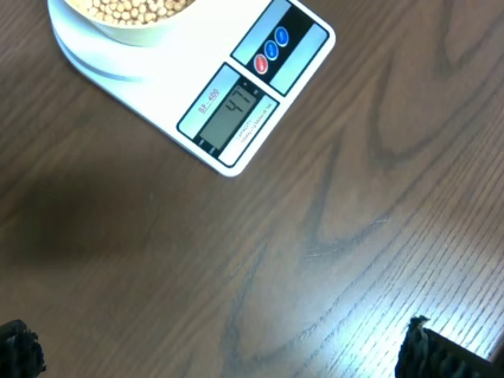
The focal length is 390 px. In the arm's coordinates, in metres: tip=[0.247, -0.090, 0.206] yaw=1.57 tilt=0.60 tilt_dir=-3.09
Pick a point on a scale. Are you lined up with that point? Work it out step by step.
Scale: at (211, 84)
Spot straight below the gripper: (228, 293)
Offset right in the picture ≈ -0.014 m
Offset up in the picture ≈ 0.164 m
Picture right, in the arm's axes = (cos(yaw), sin(yaw)) = (cos(1.57), sin(1.57)) = (0.001, 1.000)
Picture up, in the arm's axes = (-sin(yaw), cos(yaw)) = (-1.000, 0.001)
Move = offset right × picture right + offset up × picture up = -0.014 × (0.001, 1.000) + 0.164 × (-1.000, 0.001) = (-0.164, -0.014) m
New position = tip + move = (0.247, -0.090) + (-0.164, -0.014) = (0.083, -0.104) m
Distance to move = √((-0.164)² + (-0.014)²) = 0.165 m
Lined up (within 0.02 m)? 0.165 ≥ 0.02, so no
